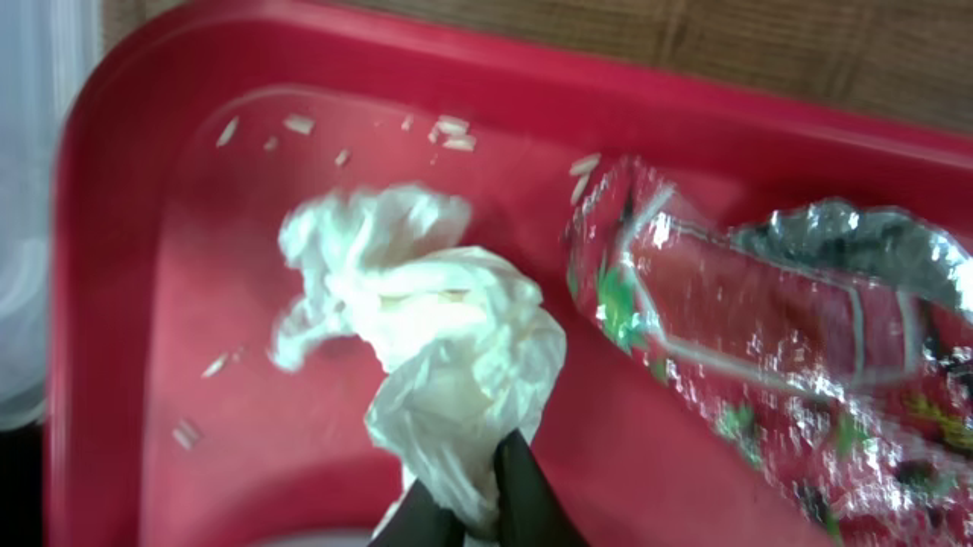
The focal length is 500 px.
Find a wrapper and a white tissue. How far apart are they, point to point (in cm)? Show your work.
Wrapper: pixel (788, 333), depth ~ 9.7 cm
White tissue: pixel (434, 301), depth ~ 9.9 cm
Difference across the image ~ 7.1 cm
Depth difference = 9.9 - 9.7 = 0.2 cm
Straight-line distance = sqrt(difference across the image**2 + depth difference**2) = sqrt(7.1**2 + 0.2**2) = 7.1 cm
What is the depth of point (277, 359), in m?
0.121
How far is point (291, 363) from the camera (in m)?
0.121
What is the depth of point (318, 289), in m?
0.110
